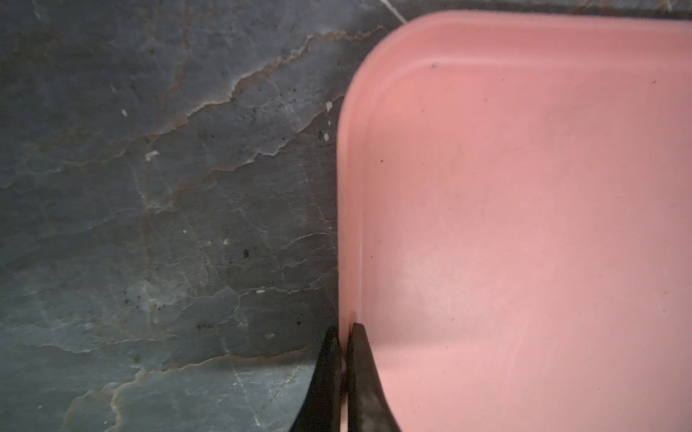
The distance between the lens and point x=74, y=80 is 0.08 m.
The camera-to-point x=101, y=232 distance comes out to 0.09 m.
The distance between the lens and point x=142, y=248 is 0.09 m.
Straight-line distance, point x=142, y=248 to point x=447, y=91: 0.12 m.
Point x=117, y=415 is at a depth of 0.10 m.
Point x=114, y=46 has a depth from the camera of 0.08 m.
